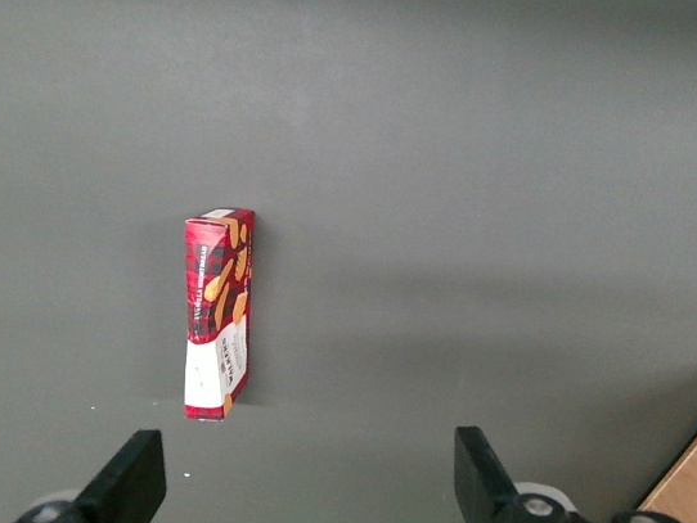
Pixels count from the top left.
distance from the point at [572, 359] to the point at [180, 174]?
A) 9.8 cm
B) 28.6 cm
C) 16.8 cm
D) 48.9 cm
D
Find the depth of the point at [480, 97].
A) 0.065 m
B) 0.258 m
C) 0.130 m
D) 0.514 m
D
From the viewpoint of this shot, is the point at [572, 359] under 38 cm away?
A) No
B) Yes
A
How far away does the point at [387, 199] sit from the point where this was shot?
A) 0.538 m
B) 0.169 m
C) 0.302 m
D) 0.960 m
A
